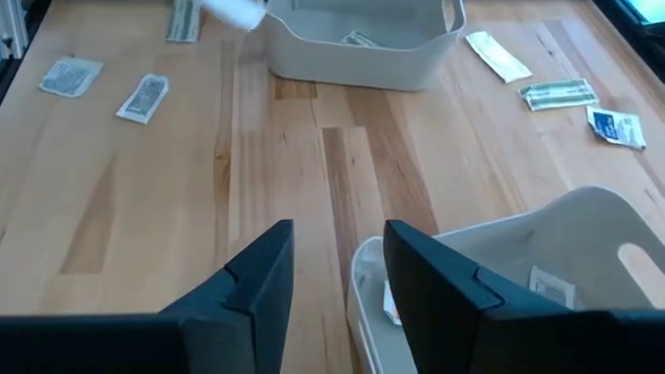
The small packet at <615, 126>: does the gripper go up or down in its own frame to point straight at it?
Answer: Down.
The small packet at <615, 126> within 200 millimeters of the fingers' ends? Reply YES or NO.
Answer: NO.
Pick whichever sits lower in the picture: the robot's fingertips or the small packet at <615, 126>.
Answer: The robot's fingertips.
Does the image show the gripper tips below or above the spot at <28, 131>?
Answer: Below.
